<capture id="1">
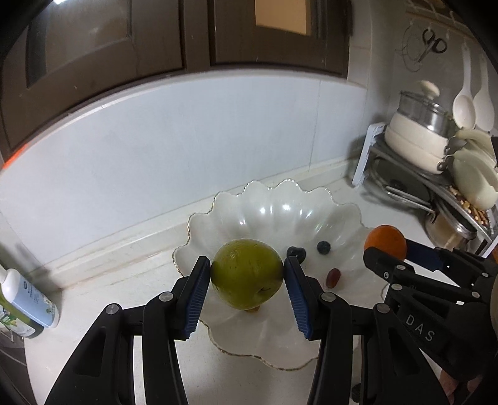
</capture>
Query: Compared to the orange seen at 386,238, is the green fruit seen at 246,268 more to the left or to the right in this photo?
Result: left
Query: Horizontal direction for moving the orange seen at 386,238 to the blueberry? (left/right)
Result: left
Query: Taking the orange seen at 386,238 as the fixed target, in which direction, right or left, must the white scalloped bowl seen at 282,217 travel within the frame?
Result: right
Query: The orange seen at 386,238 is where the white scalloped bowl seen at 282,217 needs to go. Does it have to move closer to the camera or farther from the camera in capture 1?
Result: closer
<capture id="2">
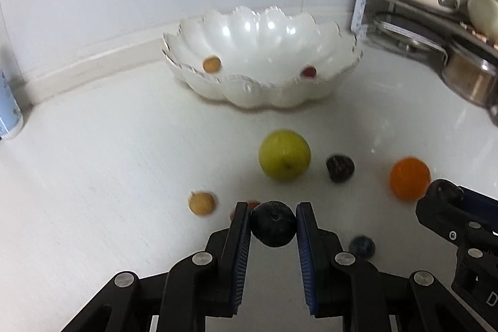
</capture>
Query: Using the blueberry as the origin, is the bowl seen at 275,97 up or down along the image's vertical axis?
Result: up
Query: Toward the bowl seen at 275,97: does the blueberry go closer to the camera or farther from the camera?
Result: farther
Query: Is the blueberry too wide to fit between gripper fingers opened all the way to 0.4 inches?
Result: Yes.
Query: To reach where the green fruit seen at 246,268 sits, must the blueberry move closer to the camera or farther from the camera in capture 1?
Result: closer
